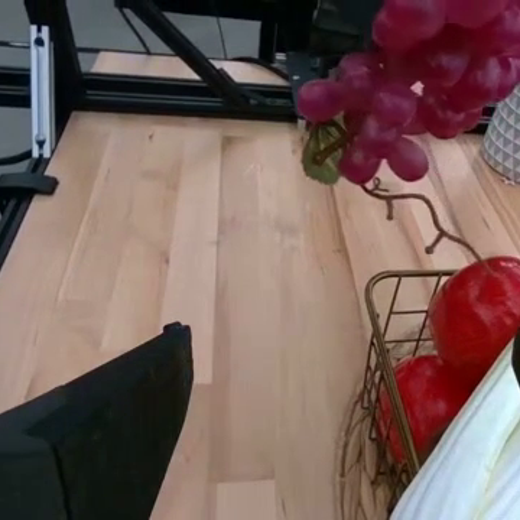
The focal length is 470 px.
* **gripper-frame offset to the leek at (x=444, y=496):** Right: 0.03 m, down: 0.08 m, forward: 0.03 m
